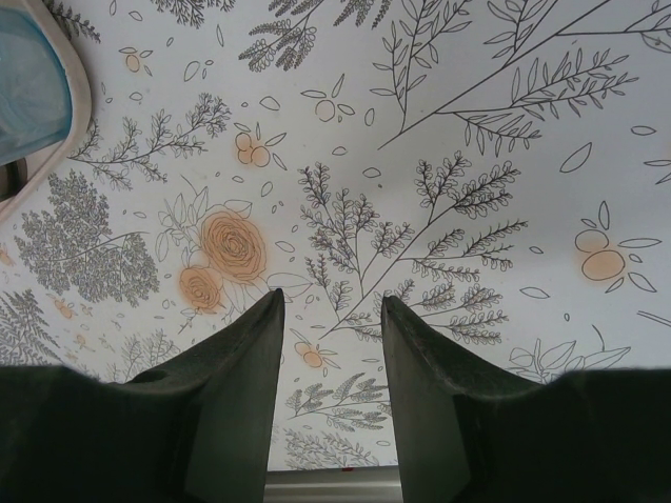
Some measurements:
Operator: The spot at (x=171, y=73) is less than 5 inches from camera, true?
Robot: No.
Operator: What distance separates the spot at (x=23, y=357) from the camera? No need to be exact. Say it as you would aloud.
Robot: Fourteen inches.
Operator: distance from camera to the spot at (x=499, y=140)? No need to be exact. Say it as you would aloud.
Robot: Five inches.
Operator: How distant is the spot at (x=23, y=357) from the spot at (x=171, y=73)? No need to be exact. Say it as you would aloud.
Robot: Thirteen inches.
Operator: Camera-to-spot at (x=323, y=183) range? No need to be exact. Say it as you would aloud.
Robot: Seven inches.
Operator: How far does the spot at (x=427, y=294) lie from the point of view of this shot? No need to be exact. Say it as you would aloud.
Robot: Seven inches.
